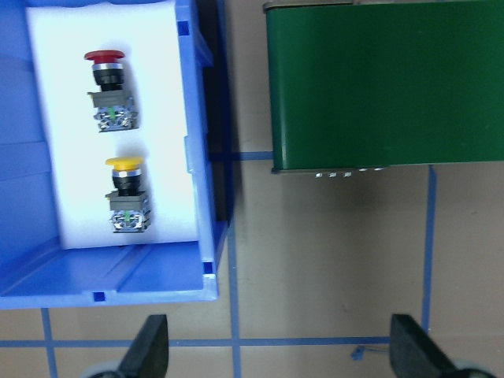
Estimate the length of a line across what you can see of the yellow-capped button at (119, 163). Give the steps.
Physical size ≈ 3.4 cm
Edges: (106, 163), (140, 163)
Size in pixels = 140 - 106 = 34 px
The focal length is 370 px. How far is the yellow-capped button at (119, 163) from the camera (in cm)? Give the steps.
Depth = focal length · physical size / size in pixels = 370 · 3.4 / 34 = 37.0 cm
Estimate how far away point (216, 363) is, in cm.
44.4
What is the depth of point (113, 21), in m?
0.367
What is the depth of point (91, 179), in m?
0.398
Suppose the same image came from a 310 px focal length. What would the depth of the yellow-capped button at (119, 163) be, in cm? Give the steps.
Depth = focal length · physical size / size in pixels = 310 · 3.4 / 34 = 31.0 cm
